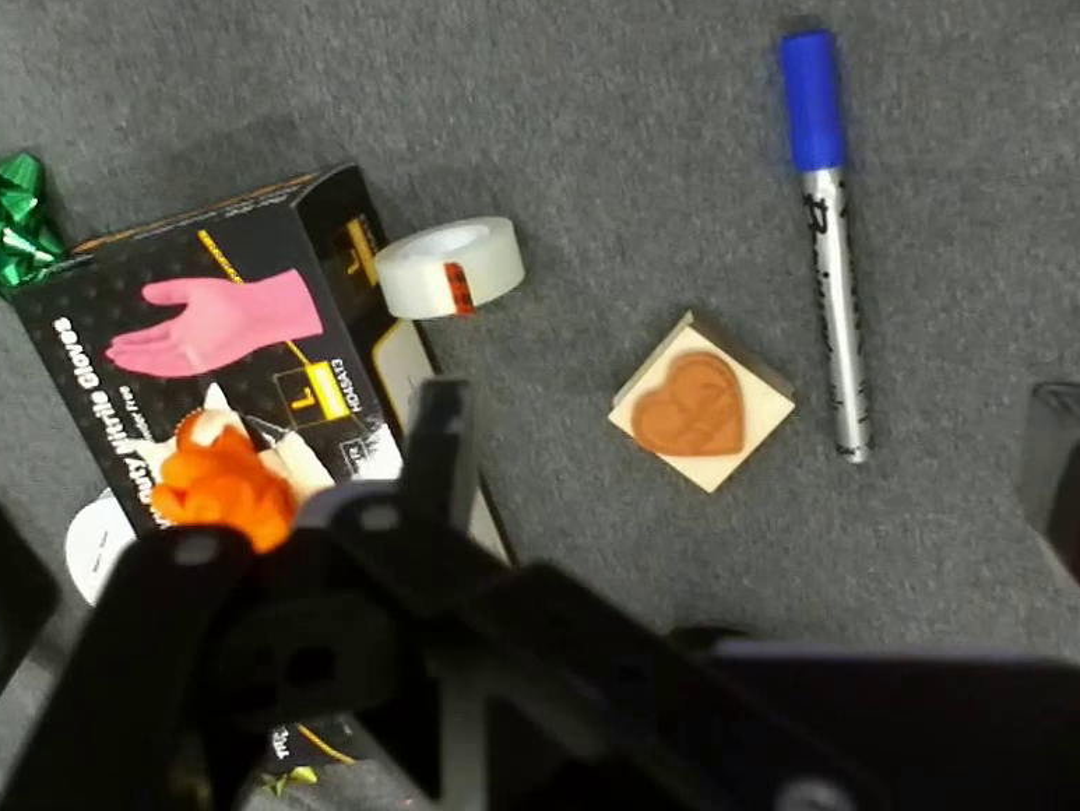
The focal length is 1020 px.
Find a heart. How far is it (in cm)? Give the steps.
Location: (693, 410)
Endpoints: (636, 404), (742, 404)
Size in the image = 742 - 636 = 106 px
Actual size ~ 4.1 cm
Depth = focal length * actual size / size in the image = 1020 * 4.1 / 106 = 39.5 cm
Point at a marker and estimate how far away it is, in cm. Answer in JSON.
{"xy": [805, 51], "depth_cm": 34.0}
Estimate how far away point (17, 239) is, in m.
0.429
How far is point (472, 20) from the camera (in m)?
0.373
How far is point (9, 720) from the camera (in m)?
0.579
